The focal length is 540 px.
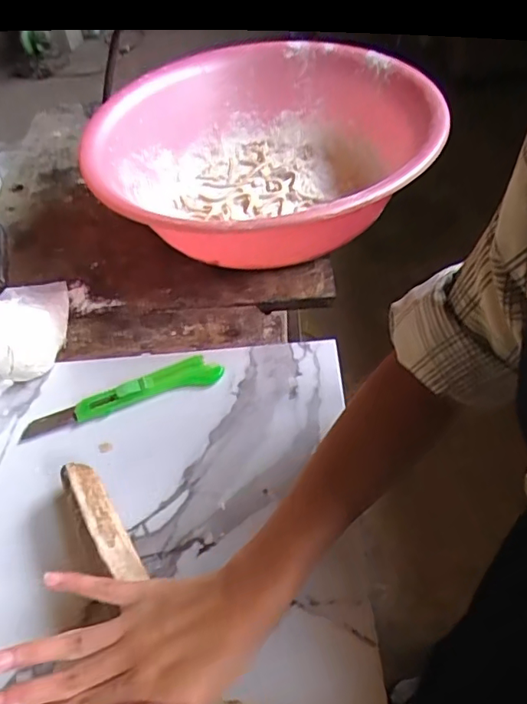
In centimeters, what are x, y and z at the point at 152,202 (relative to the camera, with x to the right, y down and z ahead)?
(-15.1, -20.1, 73.5)

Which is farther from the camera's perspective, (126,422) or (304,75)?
(304,75)

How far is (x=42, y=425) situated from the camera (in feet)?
1.674

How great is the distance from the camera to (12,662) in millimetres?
320

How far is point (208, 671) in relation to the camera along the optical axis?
1.059 feet

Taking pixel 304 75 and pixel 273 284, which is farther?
pixel 304 75

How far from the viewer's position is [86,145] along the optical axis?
24.47 inches

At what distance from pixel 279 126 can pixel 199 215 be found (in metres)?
0.205

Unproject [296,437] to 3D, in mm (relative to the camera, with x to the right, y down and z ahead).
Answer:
(29, 76, 481)

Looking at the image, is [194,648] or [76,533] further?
[76,533]

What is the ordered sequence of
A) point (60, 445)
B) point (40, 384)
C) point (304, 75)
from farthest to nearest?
point (304, 75), point (40, 384), point (60, 445)

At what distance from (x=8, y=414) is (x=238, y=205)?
38.1 centimetres

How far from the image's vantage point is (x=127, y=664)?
328mm

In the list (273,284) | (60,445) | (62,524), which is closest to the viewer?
(62,524)

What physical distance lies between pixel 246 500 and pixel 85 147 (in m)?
0.429

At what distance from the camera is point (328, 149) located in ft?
2.539

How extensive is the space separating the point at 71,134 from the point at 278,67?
0.354 meters

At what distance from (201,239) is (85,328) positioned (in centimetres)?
17.7

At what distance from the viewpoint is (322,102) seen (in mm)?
786

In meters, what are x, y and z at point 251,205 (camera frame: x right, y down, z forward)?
(-0.015, -0.189, 0.703)

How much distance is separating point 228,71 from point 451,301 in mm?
633

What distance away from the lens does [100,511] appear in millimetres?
427

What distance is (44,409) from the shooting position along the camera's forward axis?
529 millimetres
